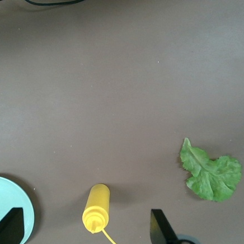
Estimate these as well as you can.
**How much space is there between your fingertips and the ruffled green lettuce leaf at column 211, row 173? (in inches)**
Roughly 16.6 inches.

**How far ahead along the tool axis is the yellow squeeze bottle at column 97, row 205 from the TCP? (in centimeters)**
Roughly 22.0 centimeters.

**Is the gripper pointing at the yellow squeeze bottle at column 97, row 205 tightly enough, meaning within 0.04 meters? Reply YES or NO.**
NO.

